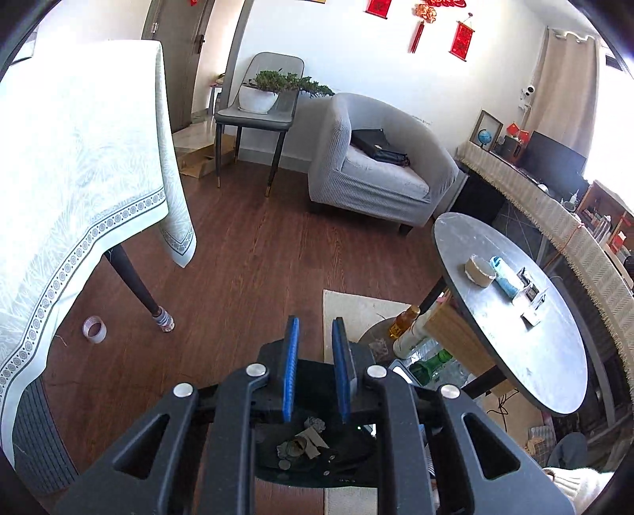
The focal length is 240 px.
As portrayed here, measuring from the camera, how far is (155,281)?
72.6 cm

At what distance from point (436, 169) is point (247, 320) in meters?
1.128

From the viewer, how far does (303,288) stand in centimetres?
89.0

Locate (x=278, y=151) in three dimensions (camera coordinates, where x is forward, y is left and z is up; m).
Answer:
(1.157, 0.189, 0.576)

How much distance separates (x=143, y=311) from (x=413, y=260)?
1.229m

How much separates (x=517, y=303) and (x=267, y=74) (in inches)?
52.00

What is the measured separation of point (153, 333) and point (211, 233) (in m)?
0.514

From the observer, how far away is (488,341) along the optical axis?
20.8 centimetres

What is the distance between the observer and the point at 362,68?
45.84 inches

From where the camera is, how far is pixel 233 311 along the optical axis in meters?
0.743

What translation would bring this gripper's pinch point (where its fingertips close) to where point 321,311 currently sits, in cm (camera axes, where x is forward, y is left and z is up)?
(70.6, -2.5, -13.6)

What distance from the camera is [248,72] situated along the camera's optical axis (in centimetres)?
111.4

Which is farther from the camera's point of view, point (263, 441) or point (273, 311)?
point (273, 311)

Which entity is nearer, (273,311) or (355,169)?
(273,311)

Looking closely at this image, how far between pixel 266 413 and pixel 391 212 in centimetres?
124.9

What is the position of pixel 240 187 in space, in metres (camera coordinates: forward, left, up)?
(1.315, 0.428, 0.436)

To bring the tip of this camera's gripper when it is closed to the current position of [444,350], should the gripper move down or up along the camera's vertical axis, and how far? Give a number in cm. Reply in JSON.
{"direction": "down", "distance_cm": 13.7}

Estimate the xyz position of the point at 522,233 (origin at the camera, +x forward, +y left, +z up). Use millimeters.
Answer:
(1255, -1484, 208)

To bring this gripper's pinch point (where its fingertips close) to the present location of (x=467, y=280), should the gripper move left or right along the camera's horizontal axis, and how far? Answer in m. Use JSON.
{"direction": "right", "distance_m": 0.205}

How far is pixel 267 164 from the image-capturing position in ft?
5.354

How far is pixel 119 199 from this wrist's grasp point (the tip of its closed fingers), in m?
0.306

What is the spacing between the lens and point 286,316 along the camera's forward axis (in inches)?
30.95

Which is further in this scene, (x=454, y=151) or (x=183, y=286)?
(x=454, y=151)

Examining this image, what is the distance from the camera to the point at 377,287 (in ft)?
3.271

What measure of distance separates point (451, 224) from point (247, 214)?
3.131 feet

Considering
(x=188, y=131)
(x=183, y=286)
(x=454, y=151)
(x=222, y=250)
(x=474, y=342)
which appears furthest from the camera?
(x=188, y=131)

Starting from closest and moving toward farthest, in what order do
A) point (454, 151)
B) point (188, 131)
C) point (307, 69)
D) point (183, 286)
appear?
point (183, 286) → point (307, 69) → point (454, 151) → point (188, 131)
